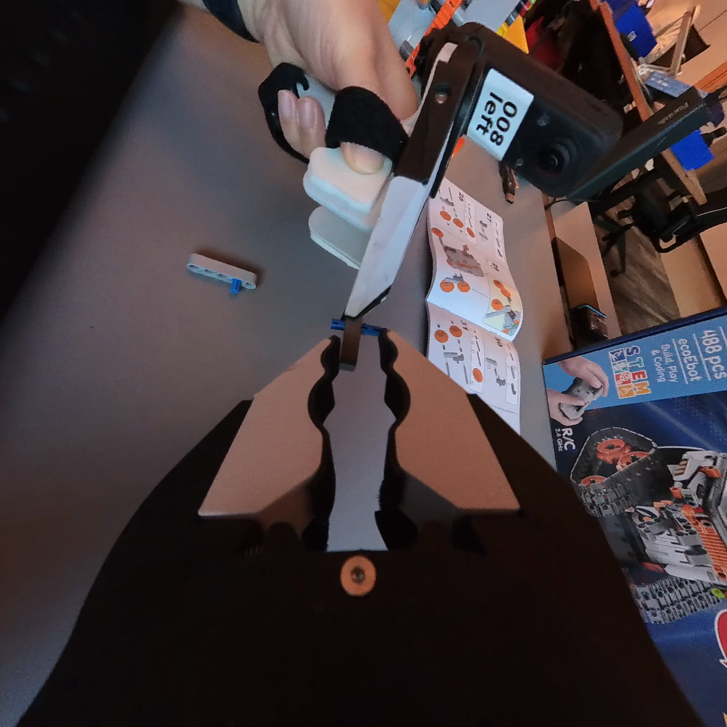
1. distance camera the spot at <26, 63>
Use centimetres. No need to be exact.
Approx. 15 cm
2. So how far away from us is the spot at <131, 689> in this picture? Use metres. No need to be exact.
Approx. 0.04 m
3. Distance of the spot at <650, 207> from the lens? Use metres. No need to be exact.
Approx. 2.21 m
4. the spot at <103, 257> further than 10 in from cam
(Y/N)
N
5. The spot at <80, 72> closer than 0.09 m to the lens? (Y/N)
N
